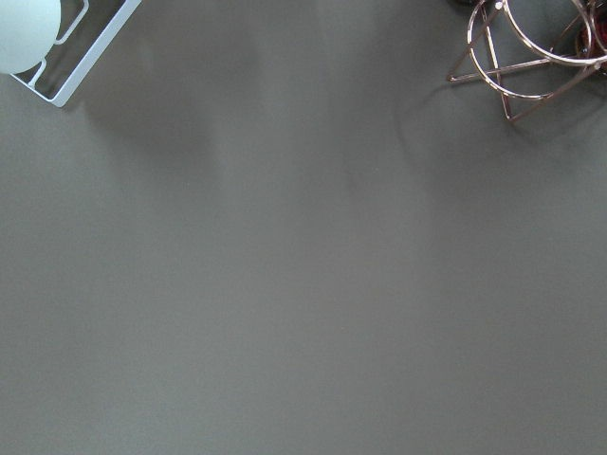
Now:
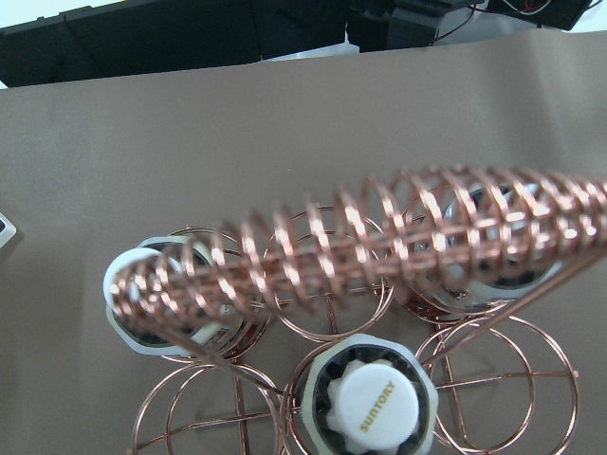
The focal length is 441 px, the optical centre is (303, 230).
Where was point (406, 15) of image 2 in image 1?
out of view
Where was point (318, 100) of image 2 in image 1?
out of view
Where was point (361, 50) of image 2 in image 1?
out of view
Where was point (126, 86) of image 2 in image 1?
out of view
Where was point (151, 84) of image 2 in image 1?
out of view
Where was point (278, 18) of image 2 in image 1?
out of view
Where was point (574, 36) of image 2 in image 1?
out of view
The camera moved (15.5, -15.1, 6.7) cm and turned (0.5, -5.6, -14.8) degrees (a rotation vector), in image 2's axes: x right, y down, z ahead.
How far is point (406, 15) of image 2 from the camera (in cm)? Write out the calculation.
Same point in image 1: out of view, so can't triangulate
Depth: about 44.9 cm
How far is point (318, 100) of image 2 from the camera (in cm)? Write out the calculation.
Same point in image 1: out of view, so can't triangulate
Depth: about 44.9 cm
